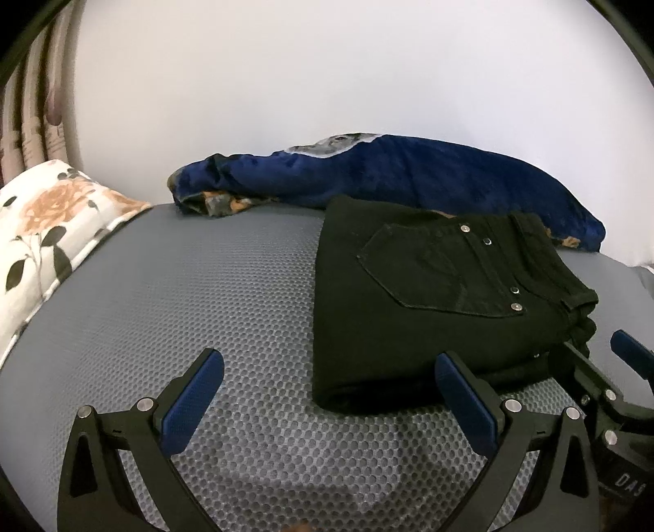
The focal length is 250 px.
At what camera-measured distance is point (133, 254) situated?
0.848 ft

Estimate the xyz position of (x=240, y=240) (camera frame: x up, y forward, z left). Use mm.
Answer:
(41, 281, 104)

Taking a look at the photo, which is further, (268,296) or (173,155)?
(173,155)

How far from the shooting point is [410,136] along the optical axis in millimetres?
346

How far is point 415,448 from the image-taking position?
0.356 feet

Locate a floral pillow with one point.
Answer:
(45, 221)

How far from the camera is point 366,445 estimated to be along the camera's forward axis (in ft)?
0.373

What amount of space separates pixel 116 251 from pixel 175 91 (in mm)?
338

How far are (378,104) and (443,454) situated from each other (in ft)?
1.420

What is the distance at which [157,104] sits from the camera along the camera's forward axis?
0.341m

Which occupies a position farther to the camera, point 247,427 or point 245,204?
point 245,204

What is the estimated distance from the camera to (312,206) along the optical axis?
1.131ft

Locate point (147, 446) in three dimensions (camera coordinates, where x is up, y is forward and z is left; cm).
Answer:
(-4.6, 4.1, 4.8)

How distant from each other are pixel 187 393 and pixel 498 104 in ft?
1.698

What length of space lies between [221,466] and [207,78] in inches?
21.40

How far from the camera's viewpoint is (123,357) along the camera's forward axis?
0.144 m

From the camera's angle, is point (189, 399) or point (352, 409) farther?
point (352, 409)

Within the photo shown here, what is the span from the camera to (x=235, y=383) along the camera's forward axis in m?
0.142
